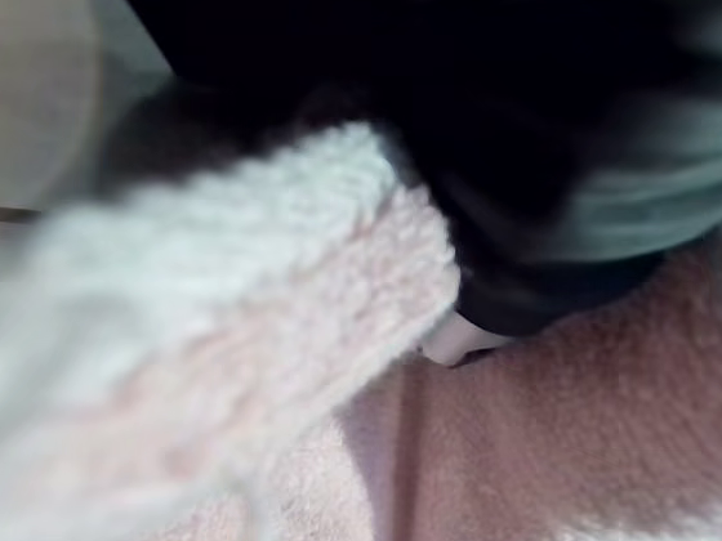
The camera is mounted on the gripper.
<question>Estimate depth: the point at (32, 290). Report lengths in cm. Answer in a sentence.</question>
<answer>It's roughly 8.2 cm from the lens.</answer>
<question>Is the separation between the cloth near (218, 338) and the camera under 20 cm?</question>
<answer>yes</answer>
<question>From the camera, how far is the point at (169, 443)? Report lengths in cm. Answer in a sentence.</question>
<answer>It's roughly 8.3 cm from the lens.</answer>
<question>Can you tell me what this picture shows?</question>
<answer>A blurry close-up of fluffy white and pale pink fabric in front of a dark shape, with a pinkish fuzzy surface below.</answer>
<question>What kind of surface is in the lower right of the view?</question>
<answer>A soft, fuzzy pinkish fabric</answer>
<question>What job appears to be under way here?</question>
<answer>Possibly handling or folding a towel-like cloth</answer>
